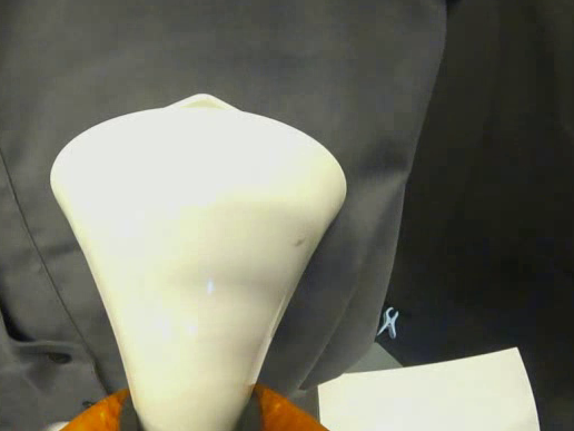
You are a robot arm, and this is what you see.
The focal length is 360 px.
<question>Measure the grey shirt located at (158, 17) to the garment steamer located at (198, 272), straight line. I need it in centimeters. Leave out the unit.</question>
<answer>10.8</answer>
<question>Depth to the garment steamer located at (198, 272), please. I need it in centimeters. Leave out the unit.</question>
<answer>10.8</answer>
<question>Need to know how much deeper the surface at (328, 110) is than the surface at (254, 430). I need it in centimeters. Leave out the unit.</question>
<answer>5.2</answer>
